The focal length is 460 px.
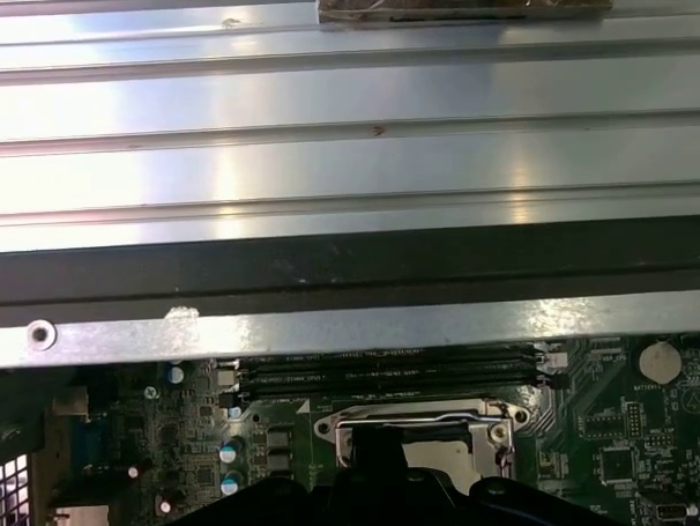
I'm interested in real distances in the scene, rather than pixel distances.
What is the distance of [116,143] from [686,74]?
31.9cm

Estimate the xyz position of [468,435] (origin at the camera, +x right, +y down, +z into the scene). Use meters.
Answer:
(0.055, 0.080, 0.211)

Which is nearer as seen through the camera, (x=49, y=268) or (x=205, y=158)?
(x=49, y=268)

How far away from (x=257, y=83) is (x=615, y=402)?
0.25 m

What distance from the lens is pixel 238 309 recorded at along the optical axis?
2.84 inches

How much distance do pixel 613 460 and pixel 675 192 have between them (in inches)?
5.83

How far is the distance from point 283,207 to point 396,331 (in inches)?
7.46

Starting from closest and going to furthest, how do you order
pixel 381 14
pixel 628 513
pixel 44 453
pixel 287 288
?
pixel 287 288
pixel 44 453
pixel 628 513
pixel 381 14

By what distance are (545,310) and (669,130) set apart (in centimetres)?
24.8

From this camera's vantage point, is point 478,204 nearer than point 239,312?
No

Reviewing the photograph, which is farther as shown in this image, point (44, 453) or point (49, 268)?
point (44, 453)

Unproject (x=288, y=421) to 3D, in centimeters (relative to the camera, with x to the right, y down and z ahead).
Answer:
(-3.0, 7.6, 21.8)

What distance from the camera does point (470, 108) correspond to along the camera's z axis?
255 millimetres

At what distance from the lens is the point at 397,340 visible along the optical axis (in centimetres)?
7.2

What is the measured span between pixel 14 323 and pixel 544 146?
10.00 inches

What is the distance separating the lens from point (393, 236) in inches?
2.84

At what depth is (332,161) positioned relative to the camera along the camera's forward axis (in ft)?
0.83

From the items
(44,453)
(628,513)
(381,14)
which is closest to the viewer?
(44,453)

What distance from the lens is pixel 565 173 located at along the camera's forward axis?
0.25 meters

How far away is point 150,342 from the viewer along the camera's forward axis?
7.2 centimetres

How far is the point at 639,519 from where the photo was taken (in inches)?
8.49

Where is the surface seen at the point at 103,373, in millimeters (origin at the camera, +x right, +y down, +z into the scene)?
(-117, 53, 215)

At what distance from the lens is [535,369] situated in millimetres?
213
